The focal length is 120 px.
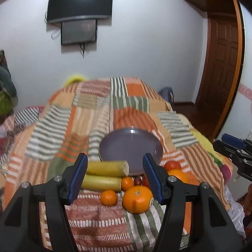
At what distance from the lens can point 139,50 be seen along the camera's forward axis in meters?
1.304

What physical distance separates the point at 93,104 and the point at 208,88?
81.16 inches

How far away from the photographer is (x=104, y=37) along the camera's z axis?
1.084 metres

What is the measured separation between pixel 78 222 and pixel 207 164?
0.410 metres

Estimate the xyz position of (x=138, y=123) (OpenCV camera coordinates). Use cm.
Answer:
(5.2, -0.9, 47.9)

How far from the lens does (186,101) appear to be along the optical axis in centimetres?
210.9

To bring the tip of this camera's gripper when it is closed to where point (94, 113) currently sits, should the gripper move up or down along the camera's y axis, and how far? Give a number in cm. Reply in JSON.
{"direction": "up", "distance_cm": 8.9}

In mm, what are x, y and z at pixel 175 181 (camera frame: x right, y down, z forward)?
(33, 36, 67)

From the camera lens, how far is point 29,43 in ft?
2.524

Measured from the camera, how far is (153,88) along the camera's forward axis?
5.611ft

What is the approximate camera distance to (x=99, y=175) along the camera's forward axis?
25.9 cm

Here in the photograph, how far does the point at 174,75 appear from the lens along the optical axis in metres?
1.674

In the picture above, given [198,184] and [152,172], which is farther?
[198,184]

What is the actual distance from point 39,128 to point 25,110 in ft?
1.939

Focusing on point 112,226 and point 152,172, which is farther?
point 112,226

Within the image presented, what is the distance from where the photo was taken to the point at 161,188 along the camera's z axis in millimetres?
66

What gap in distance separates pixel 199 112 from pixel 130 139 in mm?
2128

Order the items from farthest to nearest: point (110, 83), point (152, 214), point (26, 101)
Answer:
point (26, 101), point (110, 83), point (152, 214)

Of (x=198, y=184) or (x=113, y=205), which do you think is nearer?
(x=113, y=205)

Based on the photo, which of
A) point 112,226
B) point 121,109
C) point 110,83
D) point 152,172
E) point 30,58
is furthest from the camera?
point 30,58

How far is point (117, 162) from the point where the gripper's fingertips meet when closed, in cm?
14.0

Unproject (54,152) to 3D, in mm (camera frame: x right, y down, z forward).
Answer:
(-229, 86, 328)

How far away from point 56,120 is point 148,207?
1.463ft

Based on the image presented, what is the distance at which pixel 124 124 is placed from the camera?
472mm

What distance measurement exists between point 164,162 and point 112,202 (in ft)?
0.623

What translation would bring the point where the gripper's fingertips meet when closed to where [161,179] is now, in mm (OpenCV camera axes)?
(35, 3, -58)

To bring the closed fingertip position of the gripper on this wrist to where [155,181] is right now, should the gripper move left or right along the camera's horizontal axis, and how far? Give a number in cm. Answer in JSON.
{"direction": "right", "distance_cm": 3.2}
